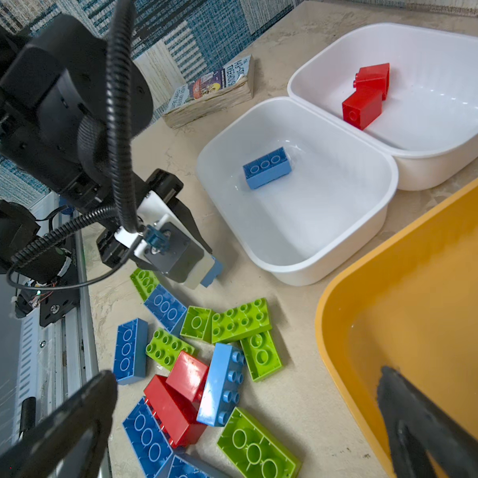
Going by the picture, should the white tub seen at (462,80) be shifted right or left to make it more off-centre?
right
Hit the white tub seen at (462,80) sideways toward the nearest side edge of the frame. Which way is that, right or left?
right
